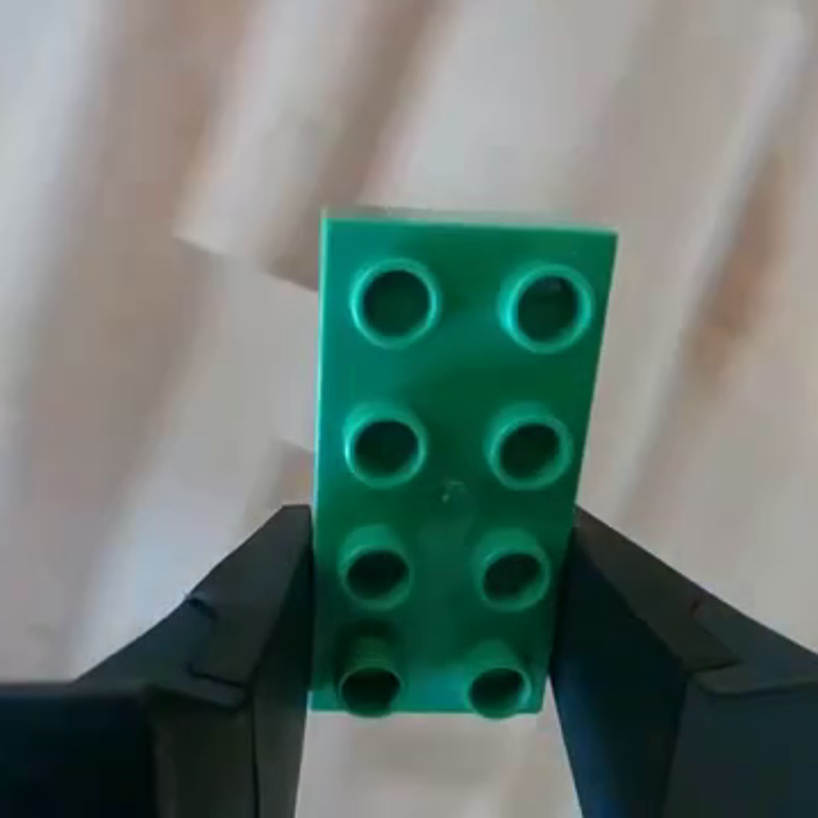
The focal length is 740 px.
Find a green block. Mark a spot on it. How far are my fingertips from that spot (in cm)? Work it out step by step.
Where the fingertips would meet: pixel (428, 545), depth ≈ 11.0 cm
Green block: pixel (462, 305), depth ≈ 7.9 cm
Ahead = object depth - fingertip depth = 7.9 - 11.0 = -3.1 cm
Right of the fingertips ≈ 0.1 cm
Down from the fingertips ≈ -3.1 cm
Distance = √(ahead² + right² + down²) = √((-3.1)² + 0.1² + (-3.1)²) = 4.4 cm
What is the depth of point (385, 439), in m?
0.08
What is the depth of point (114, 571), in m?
0.19
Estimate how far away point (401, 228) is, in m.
0.08
